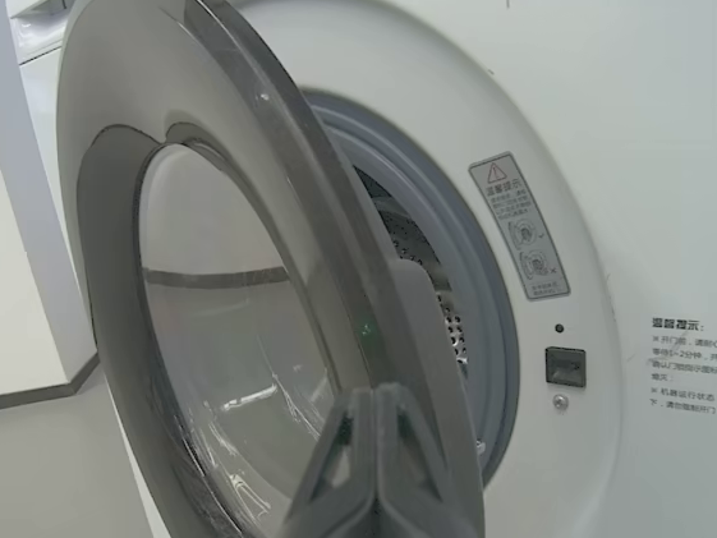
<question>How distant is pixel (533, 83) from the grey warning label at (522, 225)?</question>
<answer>Around 7.4 cm.</answer>
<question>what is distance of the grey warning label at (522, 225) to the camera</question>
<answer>32.5 cm from the camera.</answer>
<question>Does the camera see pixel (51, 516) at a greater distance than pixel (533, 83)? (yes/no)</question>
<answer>Yes</answer>
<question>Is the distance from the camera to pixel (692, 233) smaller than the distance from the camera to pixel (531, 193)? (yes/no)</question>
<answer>Yes</answer>
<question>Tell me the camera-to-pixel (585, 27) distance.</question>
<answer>I'd say 26.6 cm.</answer>
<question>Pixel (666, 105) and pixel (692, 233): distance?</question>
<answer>They're about 5.4 cm apart.</answer>
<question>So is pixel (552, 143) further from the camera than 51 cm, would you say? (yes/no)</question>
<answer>No</answer>
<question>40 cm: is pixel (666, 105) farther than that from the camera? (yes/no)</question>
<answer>No</answer>
